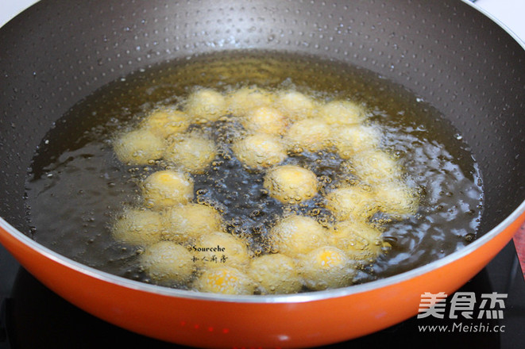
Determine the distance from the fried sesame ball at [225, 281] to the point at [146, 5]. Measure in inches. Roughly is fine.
10 in
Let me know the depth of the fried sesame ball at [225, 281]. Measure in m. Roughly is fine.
0.39 m
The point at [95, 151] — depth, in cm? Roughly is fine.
48 cm
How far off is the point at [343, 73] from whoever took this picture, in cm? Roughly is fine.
55 cm
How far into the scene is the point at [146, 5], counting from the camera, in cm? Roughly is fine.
56 cm
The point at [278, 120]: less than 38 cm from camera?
No
